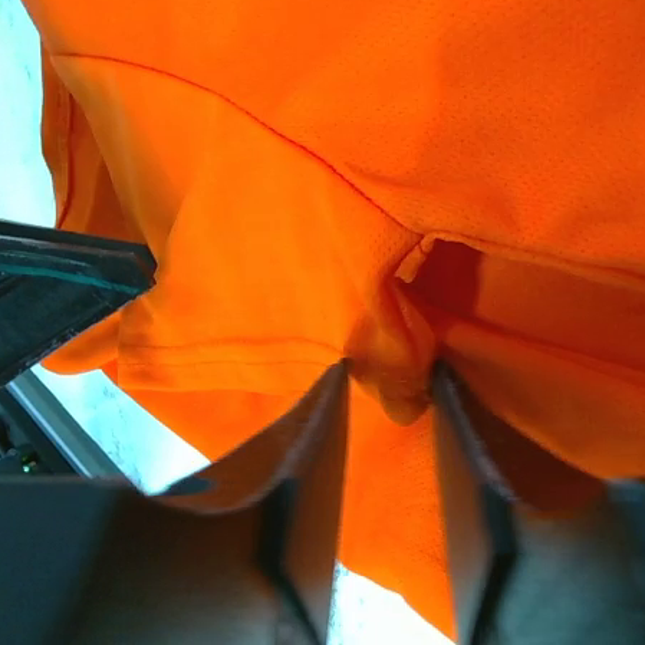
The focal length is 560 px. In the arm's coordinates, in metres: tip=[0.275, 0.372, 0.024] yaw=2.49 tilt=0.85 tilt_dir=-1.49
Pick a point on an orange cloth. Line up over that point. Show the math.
Orange cloth: pixel (568, 174)
Spot straight below the gripper: (390, 379)
Error right in the picture ≈ 0.047 m
Error up in the picture ≈ 0.054 m
Picture right, in the arm's axes = (cos(yaw), sin(yaw)) = (cos(2.49), sin(2.49)) = (-0.795, 0.606)
Picture up, in the arm's axes = (-sin(yaw), cos(yaw)) = (-0.606, -0.795)
Move = error right × picture right + error up × picture up = 0.047 × (-0.795, 0.606) + 0.054 × (-0.606, -0.795) = (-0.070, -0.014) m
Goal = tip + move = (0.275, 0.372) + (-0.070, -0.014) = (0.205, 0.358) m
Length of the move = √((-0.070)² + (-0.014)²) = 0.071 m
Lined up before moving (within 0.02 m)? 0.071 ≥ 0.02, so no
